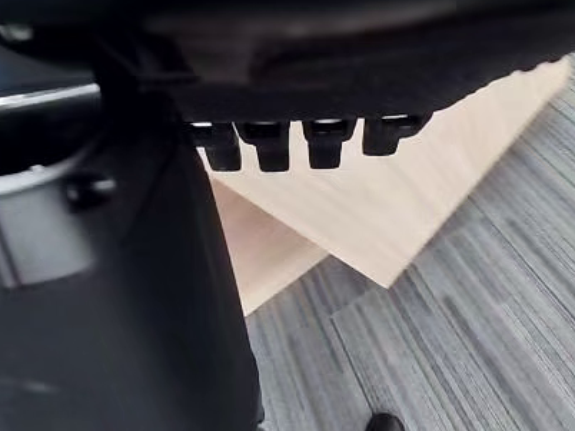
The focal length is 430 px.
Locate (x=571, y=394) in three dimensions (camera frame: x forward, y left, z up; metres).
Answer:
(0.545, -0.358, -0.226)

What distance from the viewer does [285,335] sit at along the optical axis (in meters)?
0.851

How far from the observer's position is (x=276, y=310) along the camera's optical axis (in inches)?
35.04

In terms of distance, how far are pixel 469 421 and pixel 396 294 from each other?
0.216m

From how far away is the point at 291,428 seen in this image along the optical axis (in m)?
0.764

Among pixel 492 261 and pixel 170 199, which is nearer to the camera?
pixel 170 199

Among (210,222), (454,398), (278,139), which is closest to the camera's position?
(210,222)

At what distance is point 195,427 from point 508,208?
0.719 metres

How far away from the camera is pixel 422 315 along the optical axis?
698 millimetres

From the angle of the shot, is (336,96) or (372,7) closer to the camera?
(372,7)

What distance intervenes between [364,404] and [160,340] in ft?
2.375

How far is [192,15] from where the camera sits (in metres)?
0.045

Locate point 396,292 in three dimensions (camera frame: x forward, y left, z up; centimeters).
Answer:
(74.0, -18.8, -13.3)

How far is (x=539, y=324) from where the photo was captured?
0.595m

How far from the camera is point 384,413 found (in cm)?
66.8

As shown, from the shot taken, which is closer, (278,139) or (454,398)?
(278,139)

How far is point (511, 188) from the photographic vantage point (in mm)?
690

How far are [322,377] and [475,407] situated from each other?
0.258 metres

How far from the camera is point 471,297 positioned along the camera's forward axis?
66.2 centimetres

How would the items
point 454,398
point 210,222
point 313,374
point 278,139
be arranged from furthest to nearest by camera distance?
point 313,374 > point 454,398 > point 278,139 > point 210,222

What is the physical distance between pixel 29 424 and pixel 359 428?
0.731 m

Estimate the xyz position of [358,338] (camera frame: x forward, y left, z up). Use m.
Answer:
(0.753, -0.124, -0.215)

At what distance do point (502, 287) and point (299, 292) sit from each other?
0.375 meters
